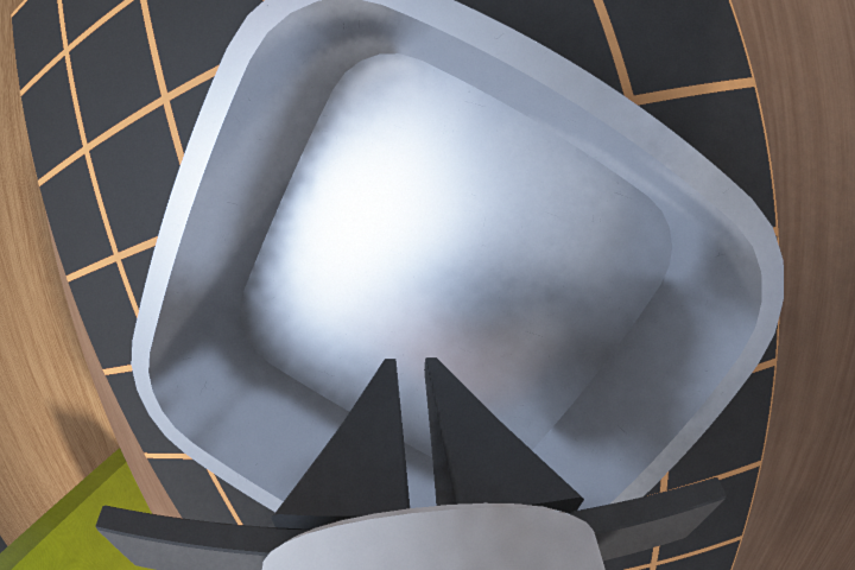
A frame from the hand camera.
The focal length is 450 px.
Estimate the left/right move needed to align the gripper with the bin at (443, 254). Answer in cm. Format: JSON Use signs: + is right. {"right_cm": 1.5}
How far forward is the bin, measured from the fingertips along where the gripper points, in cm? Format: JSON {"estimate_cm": 4.5}
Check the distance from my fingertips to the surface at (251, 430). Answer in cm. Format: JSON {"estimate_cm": 6.6}
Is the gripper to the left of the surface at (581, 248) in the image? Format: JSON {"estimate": true}
